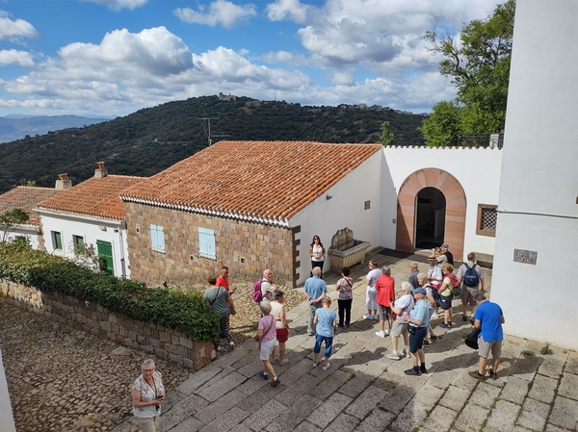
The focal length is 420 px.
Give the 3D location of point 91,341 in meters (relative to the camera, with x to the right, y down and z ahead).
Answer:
(-4.38, 2.77, 9.23)

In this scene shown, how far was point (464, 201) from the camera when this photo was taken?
1322cm

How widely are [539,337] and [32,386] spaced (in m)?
9.74

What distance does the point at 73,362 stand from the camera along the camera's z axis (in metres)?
8.38

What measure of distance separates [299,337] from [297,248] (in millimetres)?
3333

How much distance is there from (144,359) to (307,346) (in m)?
3.26

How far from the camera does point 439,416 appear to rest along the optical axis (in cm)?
633

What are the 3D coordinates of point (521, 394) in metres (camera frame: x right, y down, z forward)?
(3.77, 2.91, 6.77)

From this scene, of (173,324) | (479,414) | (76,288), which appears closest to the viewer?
(479,414)

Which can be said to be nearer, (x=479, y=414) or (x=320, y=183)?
(x=479, y=414)

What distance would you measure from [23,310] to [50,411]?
18.4 ft

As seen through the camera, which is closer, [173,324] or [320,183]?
[173,324]

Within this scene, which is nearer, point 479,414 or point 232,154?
point 479,414

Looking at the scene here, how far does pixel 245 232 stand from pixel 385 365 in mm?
6344

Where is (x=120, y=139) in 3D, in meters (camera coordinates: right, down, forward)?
(-19.74, -9.05, 48.97)

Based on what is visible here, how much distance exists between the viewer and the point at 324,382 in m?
7.28

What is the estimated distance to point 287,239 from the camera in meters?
11.8

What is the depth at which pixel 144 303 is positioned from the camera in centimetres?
816

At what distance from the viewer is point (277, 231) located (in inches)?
469

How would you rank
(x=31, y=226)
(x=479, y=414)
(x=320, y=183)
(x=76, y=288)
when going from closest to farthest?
1. (x=479, y=414)
2. (x=76, y=288)
3. (x=320, y=183)
4. (x=31, y=226)

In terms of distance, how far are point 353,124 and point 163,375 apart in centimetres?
3537

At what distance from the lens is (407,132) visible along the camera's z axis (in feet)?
118

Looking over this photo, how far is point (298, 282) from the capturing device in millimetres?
12008
